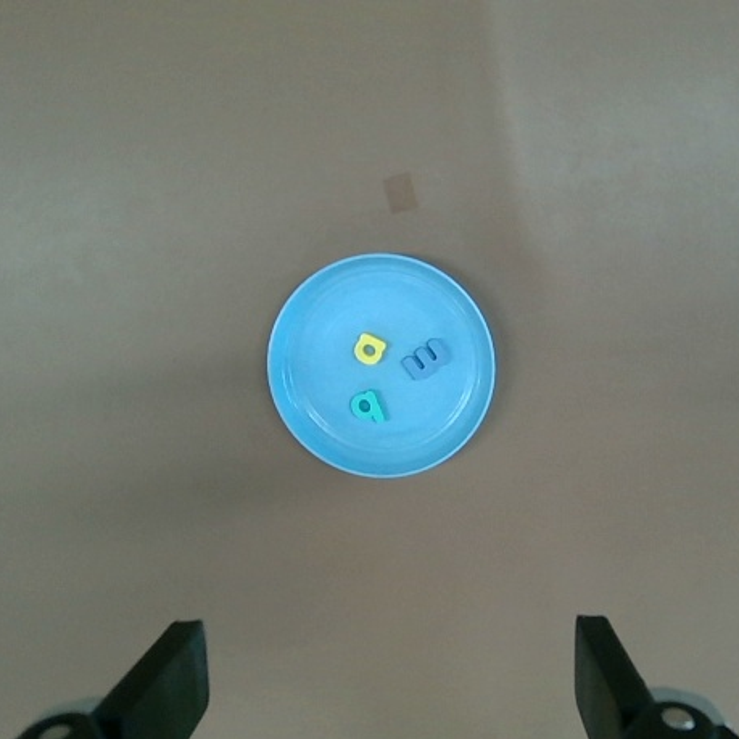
From the camera, how far is the round bright blue shallow plate at column 398, row 298?
Options: 54.8 cm | 38.2 cm | 26.6 cm
54.8 cm
Please report the up or down distance, in the wrist camera image, between the gripper's pointing line and the round bright blue shallow plate at column 398, row 298.
Options: 11.1 cm down | 11.1 cm up
11.1 cm up
